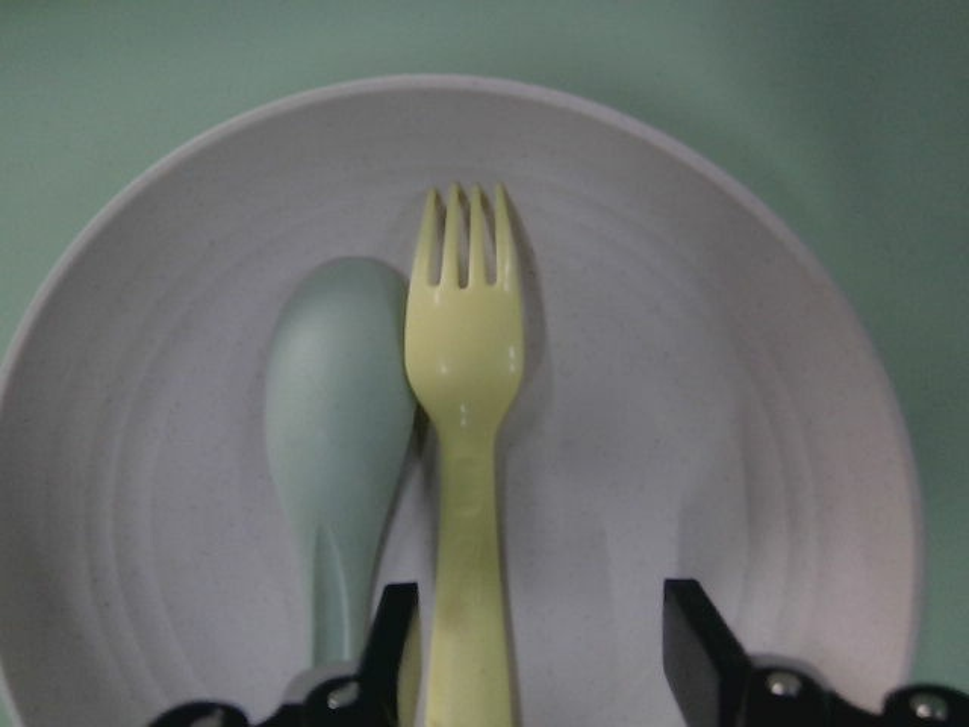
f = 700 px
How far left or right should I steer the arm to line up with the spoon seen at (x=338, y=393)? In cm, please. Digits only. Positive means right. -4.4
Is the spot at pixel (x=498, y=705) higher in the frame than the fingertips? no
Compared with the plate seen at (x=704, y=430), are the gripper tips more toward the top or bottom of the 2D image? bottom
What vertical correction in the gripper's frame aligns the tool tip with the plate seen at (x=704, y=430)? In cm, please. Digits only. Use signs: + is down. -4.3
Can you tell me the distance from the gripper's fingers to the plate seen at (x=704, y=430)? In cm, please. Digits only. 5.7
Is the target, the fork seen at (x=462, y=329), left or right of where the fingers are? left
